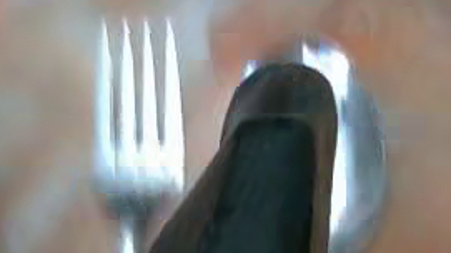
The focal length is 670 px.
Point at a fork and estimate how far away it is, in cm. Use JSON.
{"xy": [140, 157], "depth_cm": 15.5}
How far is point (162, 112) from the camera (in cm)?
16.3
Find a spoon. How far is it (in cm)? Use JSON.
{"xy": [358, 185], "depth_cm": 15.5}
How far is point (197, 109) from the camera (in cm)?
16.4
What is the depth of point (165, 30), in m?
0.18
